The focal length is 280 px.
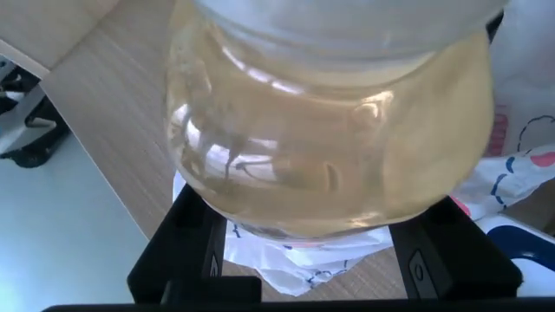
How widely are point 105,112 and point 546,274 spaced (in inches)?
17.58

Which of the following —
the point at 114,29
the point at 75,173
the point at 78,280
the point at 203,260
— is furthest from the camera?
the point at 75,173

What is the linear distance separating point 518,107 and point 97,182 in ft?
5.15

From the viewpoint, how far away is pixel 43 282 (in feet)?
3.89

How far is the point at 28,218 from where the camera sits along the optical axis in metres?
1.37

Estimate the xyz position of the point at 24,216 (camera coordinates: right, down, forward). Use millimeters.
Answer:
(-1240, 303, 1387)

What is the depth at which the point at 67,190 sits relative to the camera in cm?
138.9

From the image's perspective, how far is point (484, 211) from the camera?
14.7 cm

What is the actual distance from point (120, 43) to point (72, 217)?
122.9 centimetres

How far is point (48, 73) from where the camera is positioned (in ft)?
1.52

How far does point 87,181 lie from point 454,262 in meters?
1.64

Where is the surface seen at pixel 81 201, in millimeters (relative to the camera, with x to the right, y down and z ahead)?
(-928, 223, 1345)

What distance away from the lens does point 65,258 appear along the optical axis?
1.23 meters

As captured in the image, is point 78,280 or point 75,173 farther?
point 75,173

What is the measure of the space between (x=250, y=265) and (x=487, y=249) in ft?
0.56

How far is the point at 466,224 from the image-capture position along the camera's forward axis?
0.245 feet

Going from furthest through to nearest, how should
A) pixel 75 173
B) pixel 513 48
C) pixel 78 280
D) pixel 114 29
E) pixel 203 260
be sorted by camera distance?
pixel 75 173 → pixel 78 280 → pixel 114 29 → pixel 513 48 → pixel 203 260

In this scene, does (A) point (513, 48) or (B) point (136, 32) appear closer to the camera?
(A) point (513, 48)

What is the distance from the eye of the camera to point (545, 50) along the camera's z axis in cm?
17.5

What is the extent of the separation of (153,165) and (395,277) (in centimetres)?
26.0

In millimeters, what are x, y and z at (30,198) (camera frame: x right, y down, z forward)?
(-1237, 218, 1417)

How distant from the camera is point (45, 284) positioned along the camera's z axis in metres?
1.18

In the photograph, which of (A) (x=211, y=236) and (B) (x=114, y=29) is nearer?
(A) (x=211, y=236)
